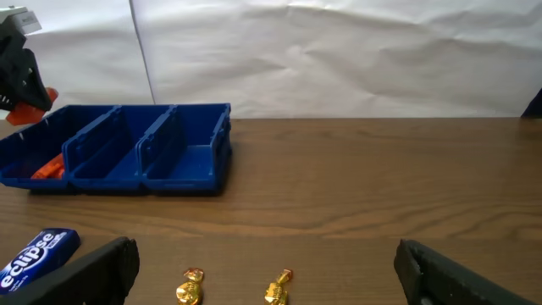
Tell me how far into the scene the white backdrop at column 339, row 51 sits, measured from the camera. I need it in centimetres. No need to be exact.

52 centimetres from the camera.

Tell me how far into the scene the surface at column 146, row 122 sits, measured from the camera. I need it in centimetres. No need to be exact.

47 centimetres from the camera.

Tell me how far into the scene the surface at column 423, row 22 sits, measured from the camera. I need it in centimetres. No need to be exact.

50 centimetres from the camera.

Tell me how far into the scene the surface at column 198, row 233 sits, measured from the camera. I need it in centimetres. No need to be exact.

33 centimetres from the camera.

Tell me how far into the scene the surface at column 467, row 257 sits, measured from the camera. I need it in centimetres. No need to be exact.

29 centimetres from the camera.

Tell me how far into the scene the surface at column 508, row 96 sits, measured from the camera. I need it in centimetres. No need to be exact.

57 centimetres from the camera.

